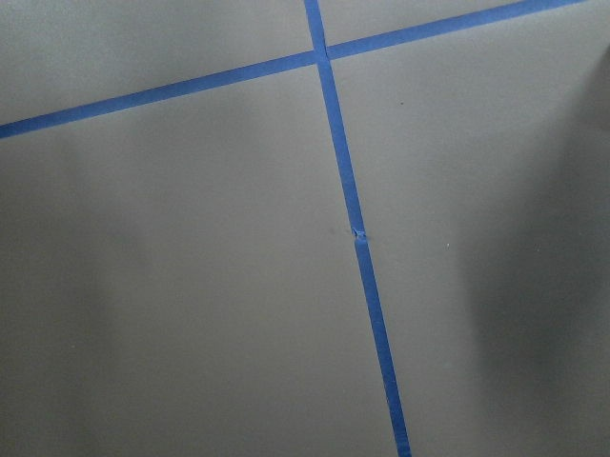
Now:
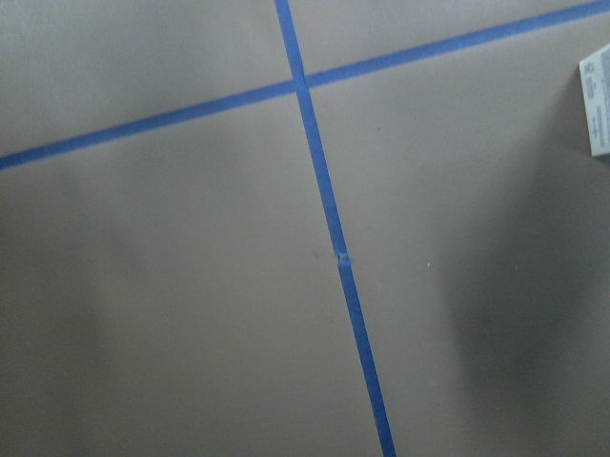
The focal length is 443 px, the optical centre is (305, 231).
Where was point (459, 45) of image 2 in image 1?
[488, 18]
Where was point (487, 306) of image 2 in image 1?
[506, 288]
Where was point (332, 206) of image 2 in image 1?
[350, 182]
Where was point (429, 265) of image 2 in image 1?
[448, 245]
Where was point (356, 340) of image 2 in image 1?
[371, 320]
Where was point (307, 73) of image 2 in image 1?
[329, 44]
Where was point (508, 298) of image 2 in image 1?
[528, 281]
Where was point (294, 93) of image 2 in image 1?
[314, 65]
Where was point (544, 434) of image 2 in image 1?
[559, 420]
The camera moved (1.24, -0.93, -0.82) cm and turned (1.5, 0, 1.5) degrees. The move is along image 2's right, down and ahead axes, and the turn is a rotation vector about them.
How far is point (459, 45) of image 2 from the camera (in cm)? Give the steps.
Same point in image 1: (488, 18)
Lens distortion: small
Without the rotation = (488, 18) rotated by (-1.5, 0, -1.5) degrees = (480, 27)
Disparity in x = 480 - 459 = 21 px
Pixels from centre = 480 - 305 = 175 px
Depth = (focal length · move right - pixels from centre · move ahead) / disparity = (443 · 1.24 - 175 · (-0.82)) / 21 = (549.32 - (-143.5)) / 21 = 692.82 / 21 = 33.0 cm
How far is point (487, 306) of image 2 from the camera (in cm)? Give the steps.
Same point in image 1: (506, 288)
Lens distortion: small
Without the rotation = (506, 288) rotated by (-1.5, 0, -1.5) degrees = (508, 295)
Disparity in x = 508 - 487 = 21 px
Pixels from centre = 508 - 305 = 203 px
Depth = (focal length · move right - pixels from centre · move ahead) / disparity = (443 · 1.24 - 203 · (-0.82)) / 21 = (549.32 - (-166.46)) / 21 = 715.78 / 21 = 34.1 cm
